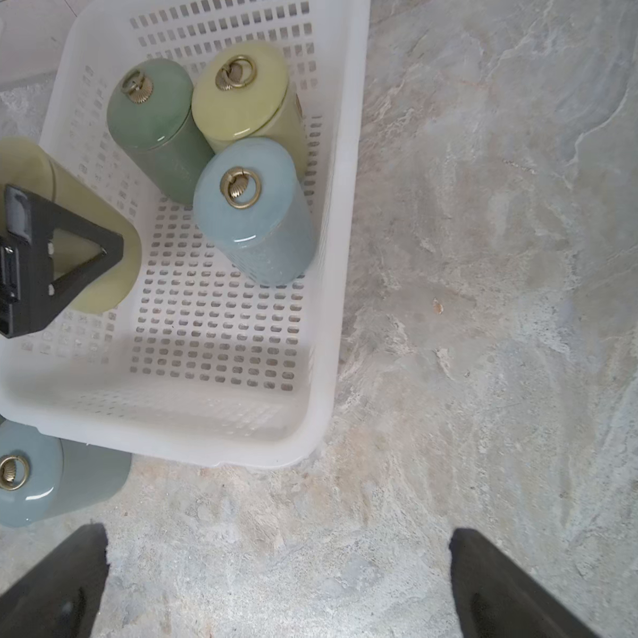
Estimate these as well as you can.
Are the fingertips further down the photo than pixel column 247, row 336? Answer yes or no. Yes.
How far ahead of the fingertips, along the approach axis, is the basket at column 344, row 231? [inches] 6.2 in along the approach axis.
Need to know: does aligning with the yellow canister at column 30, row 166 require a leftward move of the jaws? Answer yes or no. Yes.
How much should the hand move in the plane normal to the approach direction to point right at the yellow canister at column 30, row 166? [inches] The gripper should go 5.4 in to the left and 3.1 in up.
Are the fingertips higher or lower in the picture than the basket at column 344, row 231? The fingertips are lower in the picture.
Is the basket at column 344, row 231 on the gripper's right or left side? Confirmed: right.
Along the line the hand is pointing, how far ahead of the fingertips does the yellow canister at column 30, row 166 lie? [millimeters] About 151 mm.
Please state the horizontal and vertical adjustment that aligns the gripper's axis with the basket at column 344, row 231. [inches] The alignment correction needed for the basket at column 344, row 231 in the tool frame is 1.5 in to the right and 1.7 in up.
